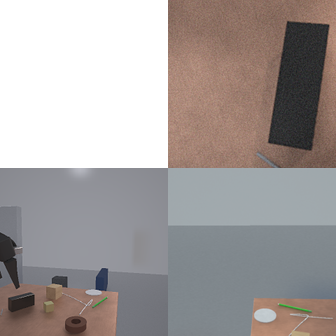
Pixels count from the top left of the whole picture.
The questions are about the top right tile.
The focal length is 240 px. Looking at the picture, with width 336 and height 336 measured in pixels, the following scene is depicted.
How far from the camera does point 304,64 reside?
0.178 m

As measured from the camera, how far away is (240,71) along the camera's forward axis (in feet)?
0.795

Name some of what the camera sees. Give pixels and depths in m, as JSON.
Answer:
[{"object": "block", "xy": [299, 85], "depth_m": 0.176}]

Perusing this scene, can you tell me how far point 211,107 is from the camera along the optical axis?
24.4 cm

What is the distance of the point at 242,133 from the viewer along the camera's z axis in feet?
0.755
